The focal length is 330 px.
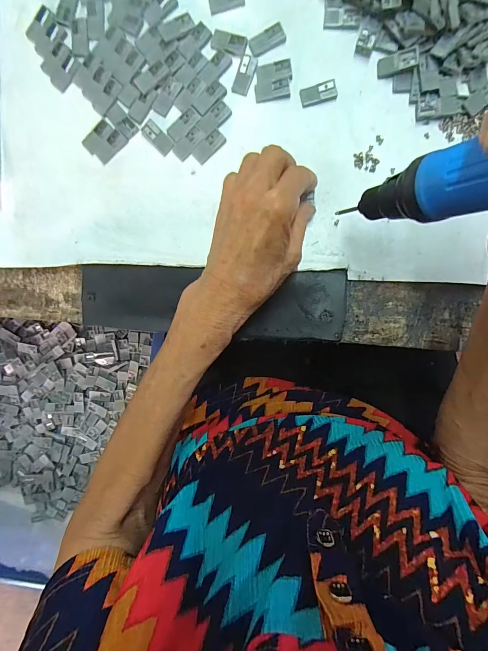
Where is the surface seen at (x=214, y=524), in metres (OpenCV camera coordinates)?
(-0.021, 0.136, 0.227)

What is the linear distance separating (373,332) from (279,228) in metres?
0.126

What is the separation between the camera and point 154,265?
0.859 ft

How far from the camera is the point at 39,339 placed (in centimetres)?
45.3

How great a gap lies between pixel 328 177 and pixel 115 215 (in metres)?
0.178

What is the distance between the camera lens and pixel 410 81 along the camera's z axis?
0.845 feet

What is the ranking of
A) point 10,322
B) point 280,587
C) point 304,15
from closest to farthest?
point 280,587
point 304,15
point 10,322

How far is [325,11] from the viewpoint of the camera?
261mm

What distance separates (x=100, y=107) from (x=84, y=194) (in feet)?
0.234

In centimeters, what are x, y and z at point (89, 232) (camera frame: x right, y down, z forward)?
(-12.9, -7.8, 27.7)

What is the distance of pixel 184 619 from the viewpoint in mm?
178

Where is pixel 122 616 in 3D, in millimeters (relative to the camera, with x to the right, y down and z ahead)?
(-59, 142, 162)

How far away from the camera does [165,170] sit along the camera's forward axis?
0.273m

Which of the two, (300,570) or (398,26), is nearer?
(300,570)

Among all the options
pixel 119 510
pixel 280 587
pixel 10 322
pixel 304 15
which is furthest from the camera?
pixel 10 322

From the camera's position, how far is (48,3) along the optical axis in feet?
0.879

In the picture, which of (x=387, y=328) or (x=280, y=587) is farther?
(x=387, y=328)

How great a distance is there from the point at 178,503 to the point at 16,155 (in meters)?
0.306

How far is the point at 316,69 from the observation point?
26.2 cm

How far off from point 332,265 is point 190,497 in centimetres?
20.3

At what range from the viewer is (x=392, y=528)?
0.208 m

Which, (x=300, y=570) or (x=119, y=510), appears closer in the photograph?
(x=300, y=570)

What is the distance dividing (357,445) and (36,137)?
365 mm
